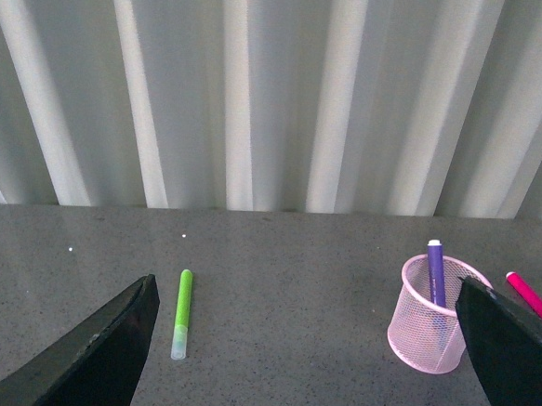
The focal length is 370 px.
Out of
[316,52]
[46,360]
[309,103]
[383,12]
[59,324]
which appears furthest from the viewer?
[309,103]

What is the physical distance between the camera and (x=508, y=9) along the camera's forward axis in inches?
21.46

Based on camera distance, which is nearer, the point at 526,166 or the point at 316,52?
the point at 316,52

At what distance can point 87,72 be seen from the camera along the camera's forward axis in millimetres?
574

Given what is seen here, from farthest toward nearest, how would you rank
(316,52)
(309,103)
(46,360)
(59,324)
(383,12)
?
1. (309,103)
2. (316,52)
3. (383,12)
4. (59,324)
5. (46,360)

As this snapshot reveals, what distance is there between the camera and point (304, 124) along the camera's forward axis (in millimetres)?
621

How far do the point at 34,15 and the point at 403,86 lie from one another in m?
0.543

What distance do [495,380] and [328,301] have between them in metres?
0.405

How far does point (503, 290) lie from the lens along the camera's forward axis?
0.516 m

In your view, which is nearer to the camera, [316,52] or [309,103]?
[316,52]

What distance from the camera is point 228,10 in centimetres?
50.5

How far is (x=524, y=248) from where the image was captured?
0.606 meters

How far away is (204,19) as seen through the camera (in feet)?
1.772

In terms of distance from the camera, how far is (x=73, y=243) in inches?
22.25

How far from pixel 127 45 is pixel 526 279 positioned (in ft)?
2.173

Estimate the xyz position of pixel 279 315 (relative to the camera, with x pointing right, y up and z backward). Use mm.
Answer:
(10, -139, -453)

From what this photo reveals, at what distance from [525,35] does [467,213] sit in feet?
1.017

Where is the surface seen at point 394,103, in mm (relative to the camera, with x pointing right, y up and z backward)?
(205, 165, -618)

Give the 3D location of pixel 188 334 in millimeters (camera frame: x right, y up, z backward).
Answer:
(-95, -152, -421)

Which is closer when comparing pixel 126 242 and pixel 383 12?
pixel 383 12

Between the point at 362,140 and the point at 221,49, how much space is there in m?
0.263

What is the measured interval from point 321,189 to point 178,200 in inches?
9.99

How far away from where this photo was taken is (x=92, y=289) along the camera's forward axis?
1.572 feet
